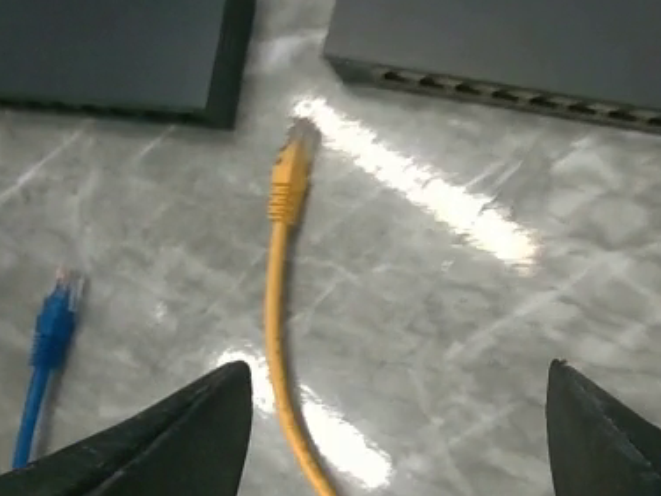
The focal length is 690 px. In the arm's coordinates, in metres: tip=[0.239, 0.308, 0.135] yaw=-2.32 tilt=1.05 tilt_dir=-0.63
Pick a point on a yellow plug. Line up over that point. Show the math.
Yellow plug: at (294, 159)
Where the gripper would land: (472, 392)
Gap right in the picture ≈ -0.069 m
Gap up in the picture ≈ 0.092 m
Picture right, in the arm's axes = (cos(yaw), sin(yaw)) = (cos(-2.32), sin(-2.32)) = (-0.681, -0.732)
Picture up, in the arm's axes = (-sin(yaw), cos(yaw)) = (0.732, -0.681)
Move = gap right × picture right + gap up × picture up = -0.069 × (-0.681, -0.732) + 0.092 × (0.732, -0.681) = (0.114, -0.012) m
New position = tip + move = (0.239, 0.308) + (0.114, -0.012) = (0.353, 0.296) m
Length of the move = √(0.114² + (-0.012)²) = 0.115 m
Already lined up (within 0.02 m)? 0.115 ≥ 0.02, so no
